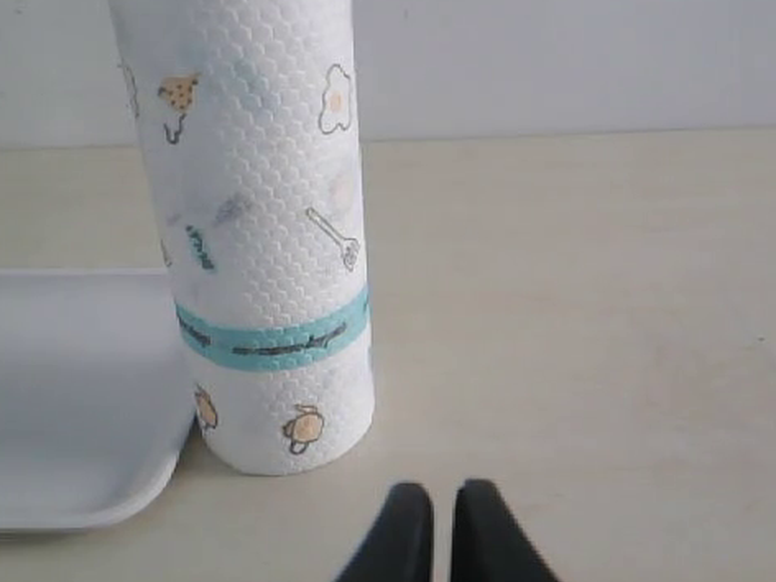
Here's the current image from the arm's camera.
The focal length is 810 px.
### What's the distance between the gripper's fingertips and the roll located at [257, 209], in centimetres? Leave out the unit.
20

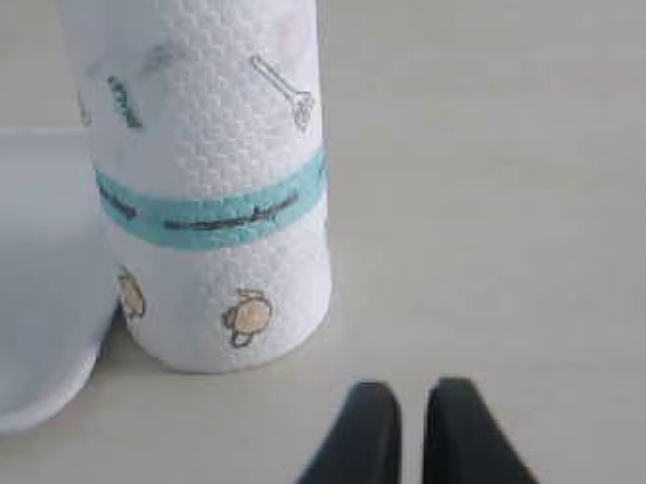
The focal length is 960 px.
### What's the distance between the gripper's fingertips and the roll located at [190, 59], in centimetres? Leave out the unit.
20

